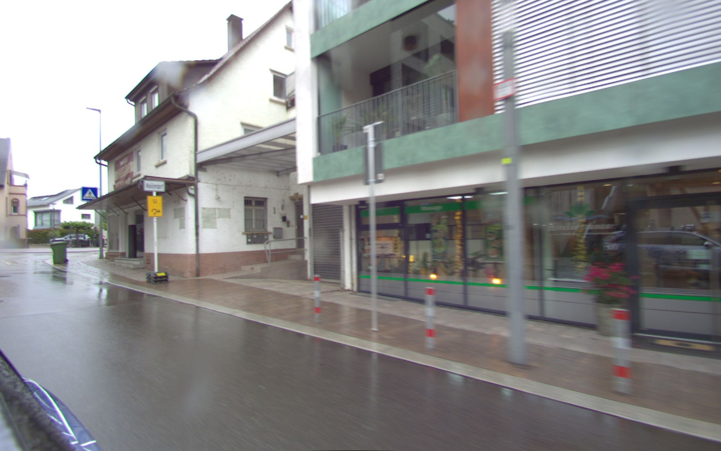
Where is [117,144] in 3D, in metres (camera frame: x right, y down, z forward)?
(-11.13, -3.65, 17.54)

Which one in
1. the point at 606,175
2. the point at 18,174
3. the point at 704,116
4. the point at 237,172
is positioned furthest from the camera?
the point at 18,174

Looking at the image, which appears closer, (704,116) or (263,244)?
(704,116)

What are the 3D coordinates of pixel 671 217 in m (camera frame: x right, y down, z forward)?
(8.77, -0.18, 10.38)

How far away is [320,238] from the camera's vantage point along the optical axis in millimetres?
13826

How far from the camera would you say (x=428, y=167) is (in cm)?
705

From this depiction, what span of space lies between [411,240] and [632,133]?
23.1ft

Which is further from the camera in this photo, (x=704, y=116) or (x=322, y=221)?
(x=322, y=221)

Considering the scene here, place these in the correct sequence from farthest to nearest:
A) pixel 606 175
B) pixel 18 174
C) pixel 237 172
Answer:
1. pixel 18 174
2. pixel 237 172
3. pixel 606 175

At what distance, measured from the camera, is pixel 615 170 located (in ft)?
18.0

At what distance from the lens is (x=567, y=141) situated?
550 cm

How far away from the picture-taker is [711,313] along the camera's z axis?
212 inches

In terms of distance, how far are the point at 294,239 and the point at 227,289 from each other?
2873 millimetres

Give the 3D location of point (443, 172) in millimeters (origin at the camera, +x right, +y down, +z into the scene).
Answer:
(1610, -910, 6819)

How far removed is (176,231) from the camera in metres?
13.1

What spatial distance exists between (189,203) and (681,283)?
40.8 feet

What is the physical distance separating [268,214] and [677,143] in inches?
484

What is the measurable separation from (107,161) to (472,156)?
68.5ft

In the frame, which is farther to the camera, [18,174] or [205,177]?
[18,174]

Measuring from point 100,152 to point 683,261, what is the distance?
86.1 ft

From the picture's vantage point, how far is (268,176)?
575 inches

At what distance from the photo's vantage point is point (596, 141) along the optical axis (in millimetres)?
5230

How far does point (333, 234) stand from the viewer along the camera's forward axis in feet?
43.2
